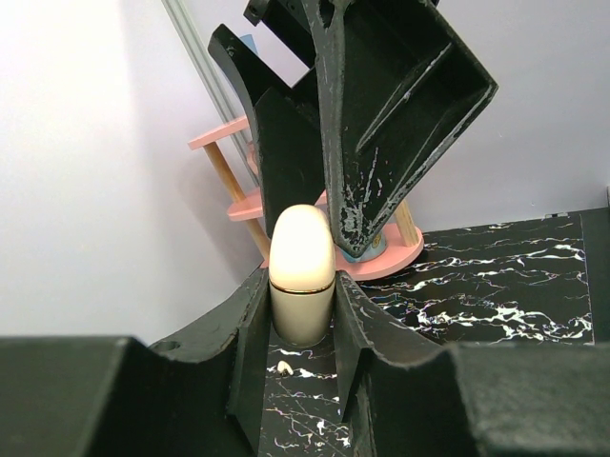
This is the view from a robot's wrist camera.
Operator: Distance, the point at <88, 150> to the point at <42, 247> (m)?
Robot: Approximately 0.19 m.
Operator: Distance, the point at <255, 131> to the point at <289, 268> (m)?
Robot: Approximately 0.11 m.
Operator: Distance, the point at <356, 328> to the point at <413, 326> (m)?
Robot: Approximately 0.51 m.
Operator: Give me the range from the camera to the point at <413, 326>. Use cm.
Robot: 56 cm from the camera.
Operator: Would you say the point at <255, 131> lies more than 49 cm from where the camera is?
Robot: Nope.
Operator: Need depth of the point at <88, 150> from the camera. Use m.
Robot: Approximately 0.68 m.
